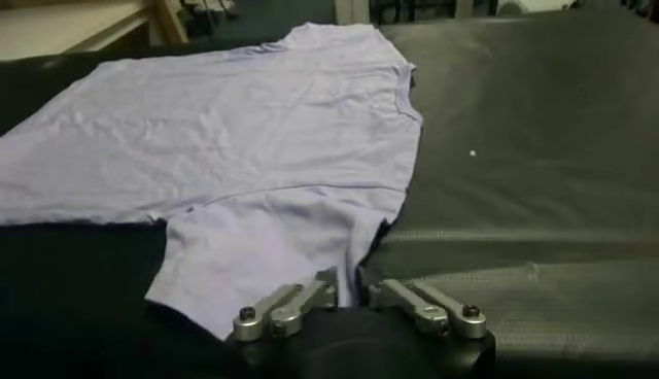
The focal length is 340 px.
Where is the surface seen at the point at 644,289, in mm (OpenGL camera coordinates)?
(194, -59, -209)

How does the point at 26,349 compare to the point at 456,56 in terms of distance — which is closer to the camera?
the point at 26,349

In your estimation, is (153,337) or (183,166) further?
(183,166)

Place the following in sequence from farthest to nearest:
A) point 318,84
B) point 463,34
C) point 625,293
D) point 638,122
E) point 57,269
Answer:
1. point 463,34
2. point 318,84
3. point 638,122
4. point 57,269
5. point 625,293

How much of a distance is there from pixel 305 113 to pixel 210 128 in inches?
4.58

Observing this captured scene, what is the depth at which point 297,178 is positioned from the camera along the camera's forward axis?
32.1 centimetres

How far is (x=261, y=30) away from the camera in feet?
11.140

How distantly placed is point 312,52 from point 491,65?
272mm

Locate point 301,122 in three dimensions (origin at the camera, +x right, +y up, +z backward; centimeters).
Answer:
(-3.5, 8.6, -39.8)

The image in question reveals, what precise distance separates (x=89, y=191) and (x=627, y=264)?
0.469 metres

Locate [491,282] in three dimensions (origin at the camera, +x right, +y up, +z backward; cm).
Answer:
(10.7, -5.8, -22.5)

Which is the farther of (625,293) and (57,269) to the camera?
(57,269)

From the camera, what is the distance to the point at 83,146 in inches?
16.50

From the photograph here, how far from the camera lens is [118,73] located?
0.583 metres

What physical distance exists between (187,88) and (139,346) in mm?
396

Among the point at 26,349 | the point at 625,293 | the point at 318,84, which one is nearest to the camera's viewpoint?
the point at 625,293

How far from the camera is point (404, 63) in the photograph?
47.0 cm

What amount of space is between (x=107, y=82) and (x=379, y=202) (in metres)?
0.537

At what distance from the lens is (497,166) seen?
0.309 metres

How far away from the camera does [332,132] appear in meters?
0.374

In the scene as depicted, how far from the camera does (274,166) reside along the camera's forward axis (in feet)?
1.121

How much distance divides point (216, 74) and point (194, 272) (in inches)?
14.80

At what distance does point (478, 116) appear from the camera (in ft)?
1.223
